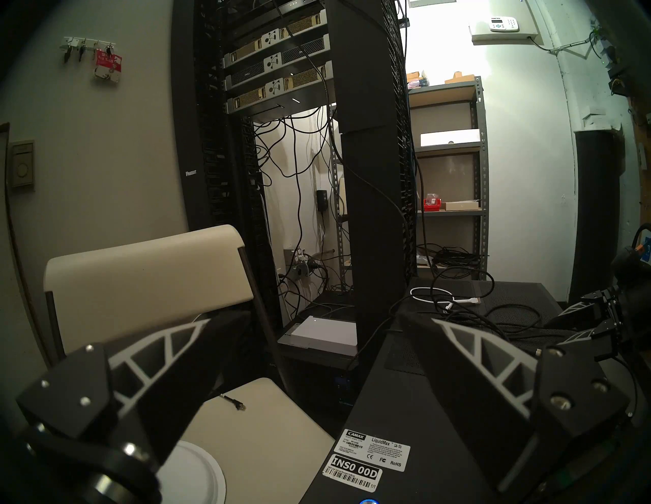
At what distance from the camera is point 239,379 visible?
98.8 cm

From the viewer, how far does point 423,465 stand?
0.192 meters

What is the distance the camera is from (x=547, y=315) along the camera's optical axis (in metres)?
0.404

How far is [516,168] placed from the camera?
4.671 ft

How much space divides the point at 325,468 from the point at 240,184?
3.137 ft

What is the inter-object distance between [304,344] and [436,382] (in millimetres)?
991

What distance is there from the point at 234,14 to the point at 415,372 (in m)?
1.228

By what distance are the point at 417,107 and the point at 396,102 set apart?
1.230 metres

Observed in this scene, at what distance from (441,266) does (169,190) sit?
5.001 feet

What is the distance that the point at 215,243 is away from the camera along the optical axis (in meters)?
0.634

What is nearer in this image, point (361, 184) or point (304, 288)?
point (361, 184)

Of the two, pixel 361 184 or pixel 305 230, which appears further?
pixel 305 230

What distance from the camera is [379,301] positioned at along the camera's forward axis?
64.9 cm

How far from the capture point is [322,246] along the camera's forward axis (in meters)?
1.998

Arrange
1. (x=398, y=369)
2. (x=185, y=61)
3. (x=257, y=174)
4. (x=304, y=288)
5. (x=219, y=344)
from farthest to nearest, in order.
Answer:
1. (x=304, y=288)
2. (x=257, y=174)
3. (x=185, y=61)
4. (x=398, y=369)
5. (x=219, y=344)

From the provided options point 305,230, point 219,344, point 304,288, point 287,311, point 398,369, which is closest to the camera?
point 219,344

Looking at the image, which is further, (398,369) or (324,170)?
(324,170)

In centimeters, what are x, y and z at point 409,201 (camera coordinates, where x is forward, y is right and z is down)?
(74.9, 26.3, -15.1)

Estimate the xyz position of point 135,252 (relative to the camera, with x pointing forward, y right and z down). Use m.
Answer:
(0.537, -0.446, 0.005)

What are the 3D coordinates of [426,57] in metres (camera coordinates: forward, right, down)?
(1.487, 0.696, -1.318)

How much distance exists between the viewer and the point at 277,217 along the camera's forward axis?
144.7cm

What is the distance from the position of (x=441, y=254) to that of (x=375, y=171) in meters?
1.241

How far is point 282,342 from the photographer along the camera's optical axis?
1.045 meters
